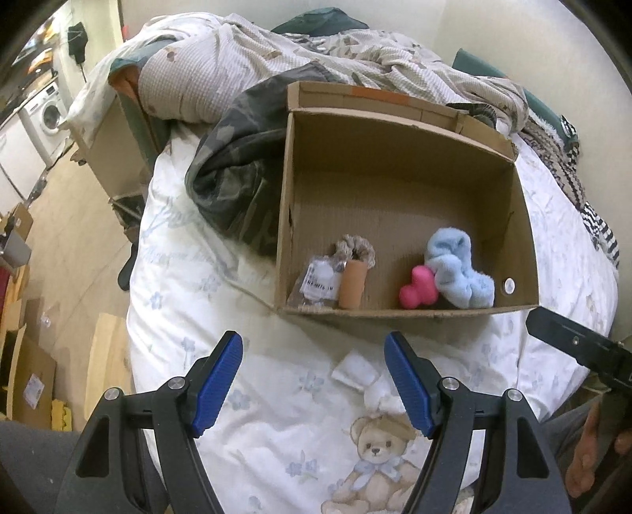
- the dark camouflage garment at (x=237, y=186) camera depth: 26.5cm
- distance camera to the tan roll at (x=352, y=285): 24.3cm
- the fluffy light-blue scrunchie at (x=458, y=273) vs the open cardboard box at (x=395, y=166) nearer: The fluffy light-blue scrunchie
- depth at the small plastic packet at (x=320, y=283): 24.2cm
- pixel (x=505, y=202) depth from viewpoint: 23.6cm
